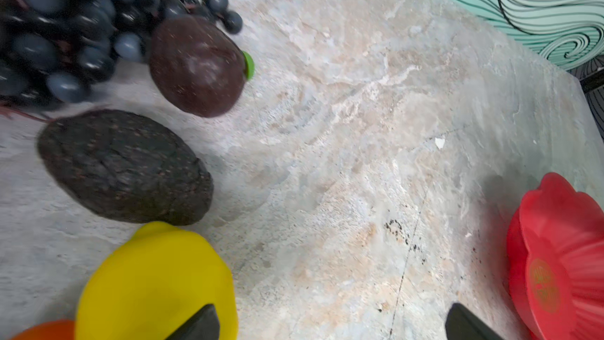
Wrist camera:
If the dark avocado at (124, 167) marks the destination, how far should the maroon fruit at (197, 66) travel left/right, up/down and forward/back as the camera sees it? (in centimetres) Roughly is fine.
Answer:
2 cm left, 6 cm down, 3 cm back.
Which way do you shift the gripper sideways to widen the gap between it and the yellow lemon?
Answer:
Right.
Is the dark avocado located up or down from the yellow lemon, as seen in the picture?
Answer:
Up.
